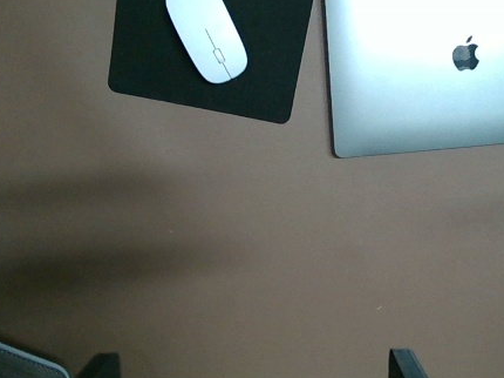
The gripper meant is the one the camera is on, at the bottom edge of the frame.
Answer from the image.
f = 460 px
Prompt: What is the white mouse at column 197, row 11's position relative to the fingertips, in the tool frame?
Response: From the current fingertip position, the white mouse at column 197, row 11 is reached by moving 8 cm to the left, 22 cm up and 32 cm forward.

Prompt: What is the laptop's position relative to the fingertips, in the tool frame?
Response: From the current fingertip position, the laptop is reached by moving 20 cm to the right, 19 cm up and 35 cm forward.

